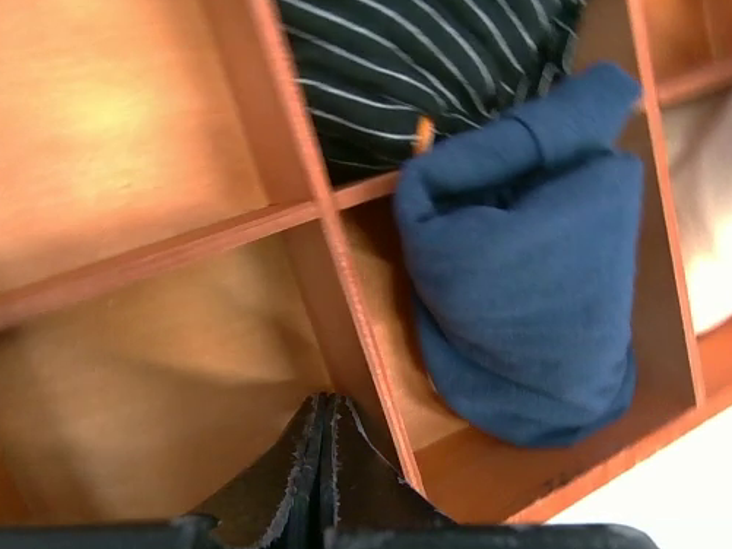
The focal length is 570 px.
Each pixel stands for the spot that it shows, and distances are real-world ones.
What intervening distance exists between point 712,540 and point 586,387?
164 mm

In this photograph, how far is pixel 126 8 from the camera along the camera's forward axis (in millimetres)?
127

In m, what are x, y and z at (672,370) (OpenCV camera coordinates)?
(0.083, 0.026, 0.152)

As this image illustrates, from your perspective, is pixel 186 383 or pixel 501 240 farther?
pixel 186 383

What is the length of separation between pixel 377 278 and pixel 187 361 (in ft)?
0.171

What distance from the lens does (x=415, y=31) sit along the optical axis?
12.6 cm

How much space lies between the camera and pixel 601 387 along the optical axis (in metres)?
0.133

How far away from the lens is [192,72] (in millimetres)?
132

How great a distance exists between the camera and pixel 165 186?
131 millimetres

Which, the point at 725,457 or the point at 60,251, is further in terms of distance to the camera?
the point at 725,457

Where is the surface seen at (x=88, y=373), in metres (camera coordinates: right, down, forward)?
(-0.063, 0.023, 0.128)

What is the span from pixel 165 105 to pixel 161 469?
86 mm

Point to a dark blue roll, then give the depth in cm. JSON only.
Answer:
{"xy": [528, 259], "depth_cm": 11.7}

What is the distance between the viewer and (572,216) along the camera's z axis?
0.116m

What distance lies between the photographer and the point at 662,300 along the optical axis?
150 millimetres

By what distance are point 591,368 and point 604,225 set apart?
3.3 centimetres

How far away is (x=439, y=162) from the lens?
11.7 centimetres
